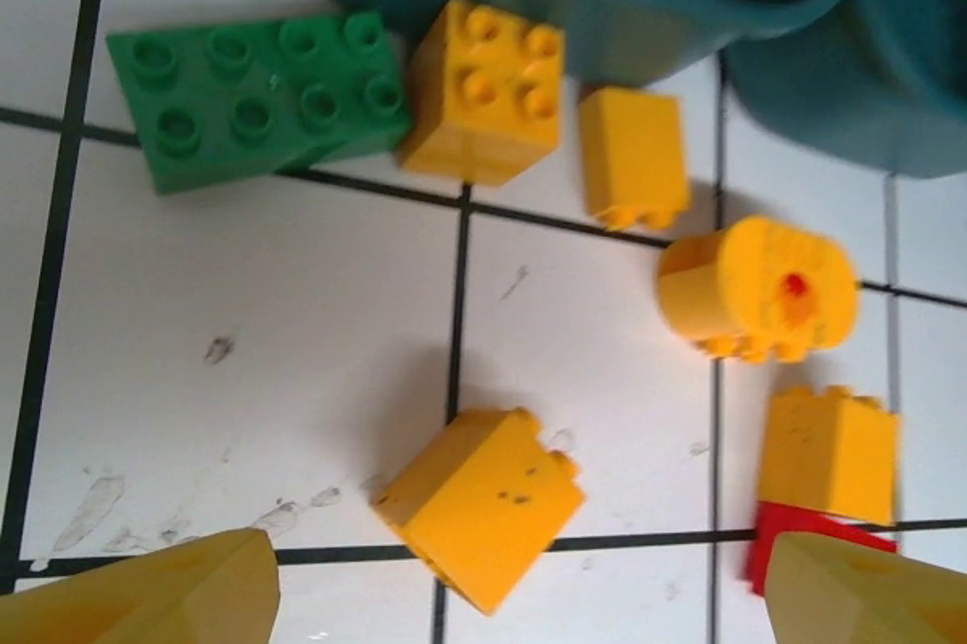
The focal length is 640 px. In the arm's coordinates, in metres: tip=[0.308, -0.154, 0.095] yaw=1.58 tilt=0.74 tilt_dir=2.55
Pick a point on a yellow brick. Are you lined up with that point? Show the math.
Yellow brick: at (485, 496)
Where the gripper would land if lowered vertically: (395, 505)
Offset right in the image ≈ 0.020 m
Offset up in the image ≈ 0.002 m
Image right, in the arm's axes = (cos(yaw), sin(yaw)) = (cos(1.58), sin(1.58)) = (-0.009, 1.000)
Image up, in the arm's axes = (-sin(yaw), cos(yaw)) = (-1.000, -0.009)
Move = offset right × image right + offset up × image up = 0.020 × (-0.009, 1.000) + 0.002 × (-1.000, -0.009) = (-0.002, 0.020) m
Goal = tip + move = (0.308, -0.154) + (-0.002, 0.020) = (0.306, -0.134) m
Length of the move = √((-0.002)² + 0.020²) = 0.02010 m
Lined up (within 0.02 m)? 0.02010 ≥ 0.02, so no
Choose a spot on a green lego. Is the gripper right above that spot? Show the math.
Green lego: at (237, 100)
Where the gripper would land if lowered vertically: (395, 505)
Offset right in the image ≈ -0.039 m
Offset up in the image ≈ 0.091 m
Image right, in the arm's axes = (cos(yaw), sin(yaw)) = (cos(1.58), sin(1.58)) = (-0.009, 1.000)
Image up, in the arm's axes = (-sin(yaw), cos(yaw)) = (-1.000, -0.009)
Move = offset right × image right + offset up × image up = -0.039 × (-0.009, 1.000) + 0.091 × (-1.000, -0.009) = (-0.091, -0.040) m
Goal = tip + move = (0.308, -0.154) + (-0.091, -0.040) = (0.217, -0.194) m
Length of the move = √((-0.091)² + (-0.040)²) = 0.099 m
Lined up (within 0.02 m)? 0.099 ≥ 0.02, so no
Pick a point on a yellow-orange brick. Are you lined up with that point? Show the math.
Yellow-orange brick: at (485, 70)
Where the gripper would land if lowered vertically: (395, 505)
Offset right in the image ≈ 0.015 m
Offset up in the image ≈ 0.104 m
Image right, in the arm's axes = (cos(yaw), sin(yaw)) = (cos(1.58), sin(1.58)) = (-0.009, 1.000)
Image up, in the arm's axes = (-sin(yaw), cos(yaw)) = (-1.000, -0.009)
Move = offset right × image right + offset up × image up = 0.015 × (-0.009, 1.000) + 0.104 × (-1.000, -0.009) = (-0.104, 0.014) m
Goal = tip + move = (0.308, -0.154) + (-0.104, 0.014) = (0.204, -0.140) m
Length of the move = √((-0.104)² + 0.014²) = 0.105 m
Lined up (within 0.02 m)? 0.105 ≥ 0.02, so no
